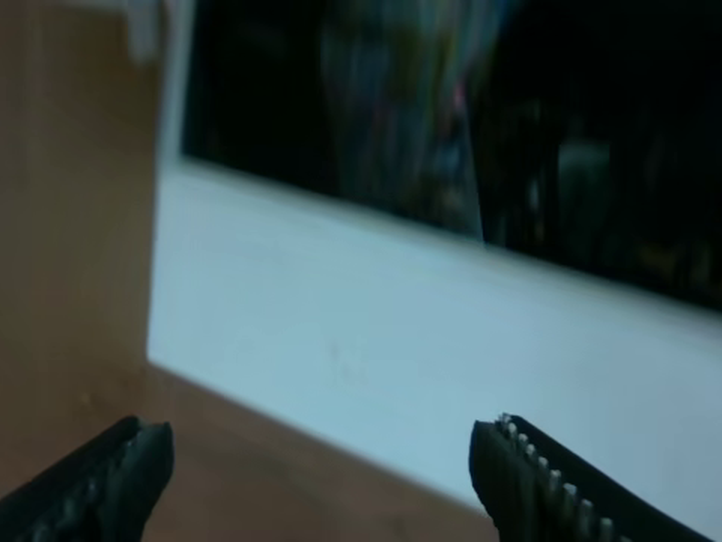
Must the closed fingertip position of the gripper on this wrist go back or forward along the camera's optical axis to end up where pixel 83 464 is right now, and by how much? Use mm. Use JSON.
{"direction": "back", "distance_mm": 24}

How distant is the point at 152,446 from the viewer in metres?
0.094

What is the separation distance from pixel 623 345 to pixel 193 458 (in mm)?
610

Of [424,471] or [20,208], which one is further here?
[424,471]

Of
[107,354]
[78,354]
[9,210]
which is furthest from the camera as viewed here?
[107,354]

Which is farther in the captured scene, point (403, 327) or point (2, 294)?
point (403, 327)

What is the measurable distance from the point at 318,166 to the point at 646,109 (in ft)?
1.308

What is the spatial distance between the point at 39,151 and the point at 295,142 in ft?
1.046

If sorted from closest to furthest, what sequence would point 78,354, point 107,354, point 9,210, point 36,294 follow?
1. point 9,210
2. point 36,294
3. point 78,354
4. point 107,354

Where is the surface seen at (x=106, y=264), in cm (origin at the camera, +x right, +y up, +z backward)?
(-36.1, 1.0, -66.4)

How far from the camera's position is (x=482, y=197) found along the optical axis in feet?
2.098

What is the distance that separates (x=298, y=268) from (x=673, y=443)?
0.550 meters

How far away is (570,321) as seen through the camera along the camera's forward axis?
0.649 m

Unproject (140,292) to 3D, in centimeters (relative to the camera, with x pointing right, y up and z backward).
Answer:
(-35.4, -3.5, -75.8)

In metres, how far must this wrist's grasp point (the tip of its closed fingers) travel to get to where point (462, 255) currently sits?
0.591

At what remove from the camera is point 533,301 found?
0.655 m

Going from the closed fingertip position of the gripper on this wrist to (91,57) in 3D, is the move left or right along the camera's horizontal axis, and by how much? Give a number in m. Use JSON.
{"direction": "left", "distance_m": 0.302}

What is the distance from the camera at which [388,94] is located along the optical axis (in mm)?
636

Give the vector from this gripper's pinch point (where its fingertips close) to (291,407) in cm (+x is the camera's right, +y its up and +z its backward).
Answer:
(-10.9, -19.3, -71.5)

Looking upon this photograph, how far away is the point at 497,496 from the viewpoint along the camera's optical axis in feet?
0.315

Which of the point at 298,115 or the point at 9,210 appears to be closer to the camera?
the point at 9,210

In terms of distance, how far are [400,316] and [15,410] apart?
527mm

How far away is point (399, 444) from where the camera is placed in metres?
0.769

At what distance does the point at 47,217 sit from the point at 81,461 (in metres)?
0.585

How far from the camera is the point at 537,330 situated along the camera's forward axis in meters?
0.664

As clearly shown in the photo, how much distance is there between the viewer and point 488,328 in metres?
0.681

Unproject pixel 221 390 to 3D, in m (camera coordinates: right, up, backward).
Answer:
(-0.245, -0.210, -0.843)
